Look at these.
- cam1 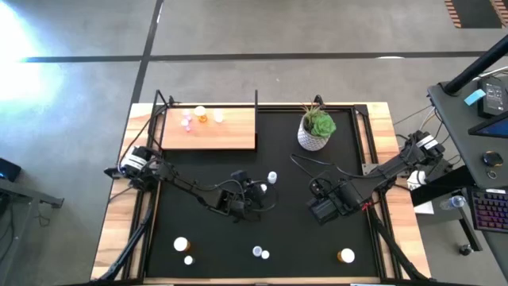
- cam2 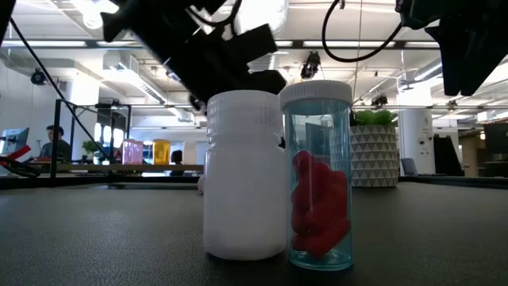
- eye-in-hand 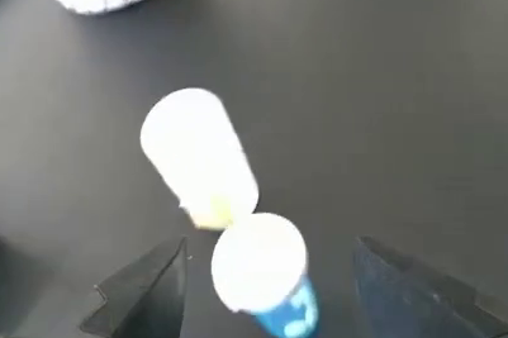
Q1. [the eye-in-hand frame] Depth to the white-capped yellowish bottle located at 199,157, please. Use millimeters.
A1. 148

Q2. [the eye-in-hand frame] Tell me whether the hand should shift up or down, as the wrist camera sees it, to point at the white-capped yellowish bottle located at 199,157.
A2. up

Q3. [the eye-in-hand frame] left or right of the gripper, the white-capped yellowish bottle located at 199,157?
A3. left

